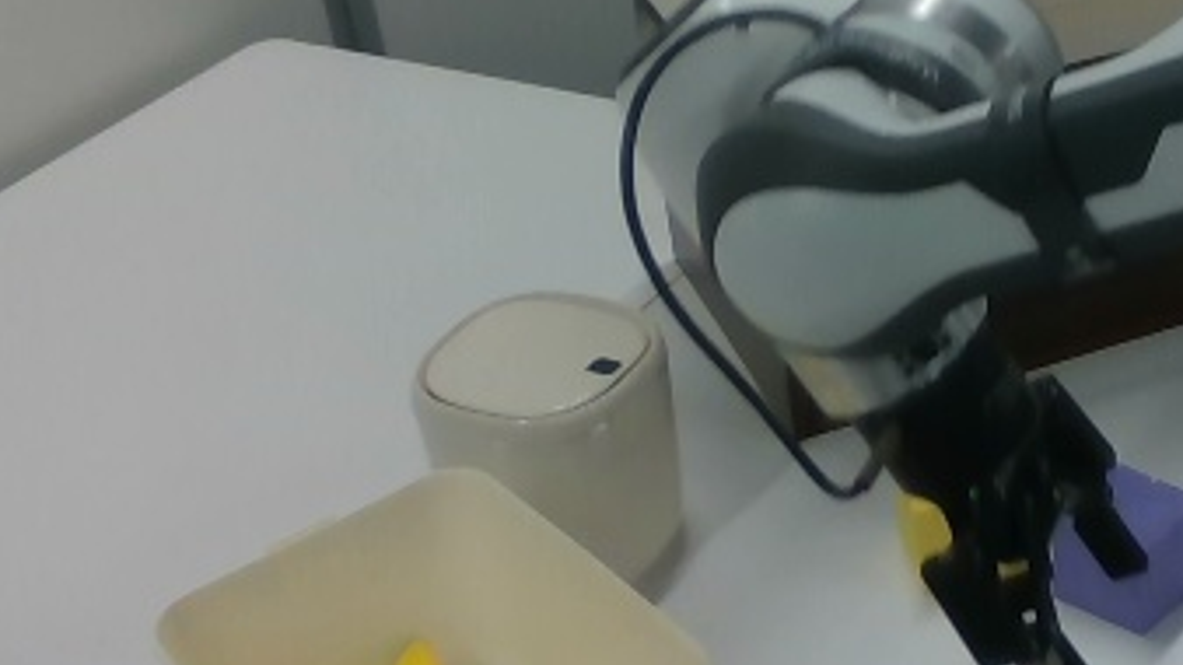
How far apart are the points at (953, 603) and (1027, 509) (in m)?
0.055
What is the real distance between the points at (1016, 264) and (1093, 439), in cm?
29.4
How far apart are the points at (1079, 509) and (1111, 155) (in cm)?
34.5
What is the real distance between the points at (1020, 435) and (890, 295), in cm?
18.8
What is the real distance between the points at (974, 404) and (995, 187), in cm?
20.9
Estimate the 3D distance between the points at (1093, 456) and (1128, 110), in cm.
35.0
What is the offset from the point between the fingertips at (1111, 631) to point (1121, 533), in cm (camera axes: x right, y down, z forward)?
0.7, -4.3, 2.2
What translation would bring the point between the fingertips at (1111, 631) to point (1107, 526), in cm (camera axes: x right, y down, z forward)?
0.1, -4.6, 2.3
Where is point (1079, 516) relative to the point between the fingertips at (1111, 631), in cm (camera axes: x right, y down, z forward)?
-1.2, -5.0, 2.6
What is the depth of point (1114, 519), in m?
1.000
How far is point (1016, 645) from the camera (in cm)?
90.1
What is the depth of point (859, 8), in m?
0.819
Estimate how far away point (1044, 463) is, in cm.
94.9
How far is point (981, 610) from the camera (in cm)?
90.0
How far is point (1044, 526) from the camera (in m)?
0.935
